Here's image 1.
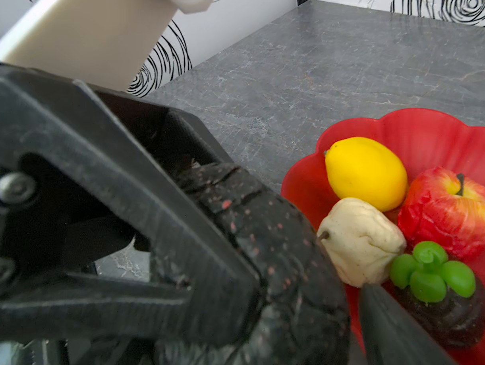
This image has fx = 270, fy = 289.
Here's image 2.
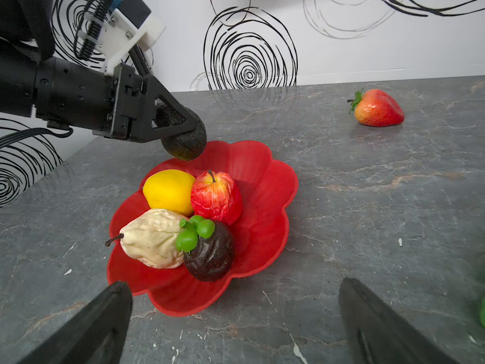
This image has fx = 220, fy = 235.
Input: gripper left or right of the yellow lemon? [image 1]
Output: left
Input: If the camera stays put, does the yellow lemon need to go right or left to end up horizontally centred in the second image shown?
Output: right
